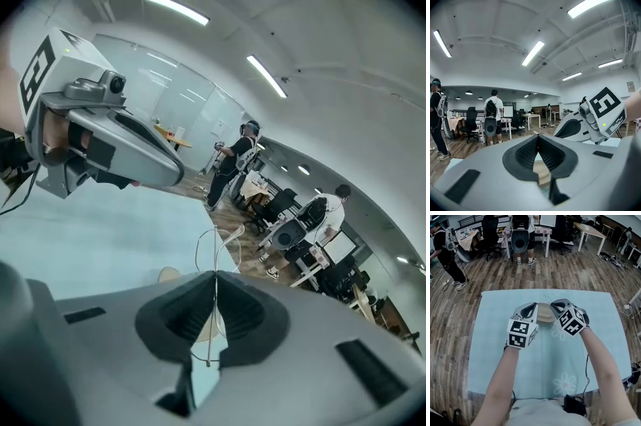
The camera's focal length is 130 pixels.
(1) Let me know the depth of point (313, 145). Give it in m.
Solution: 2.34 m
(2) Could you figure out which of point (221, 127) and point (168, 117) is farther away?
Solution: point (221, 127)
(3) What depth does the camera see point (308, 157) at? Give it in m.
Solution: 2.49 m
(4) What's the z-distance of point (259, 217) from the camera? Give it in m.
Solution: 2.71 m
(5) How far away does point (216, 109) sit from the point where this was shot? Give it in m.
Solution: 2.71 m
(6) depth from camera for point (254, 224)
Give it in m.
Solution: 2.82 m
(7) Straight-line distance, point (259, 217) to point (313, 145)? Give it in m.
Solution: 2.28 m
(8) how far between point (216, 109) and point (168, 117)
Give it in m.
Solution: 1.24 m
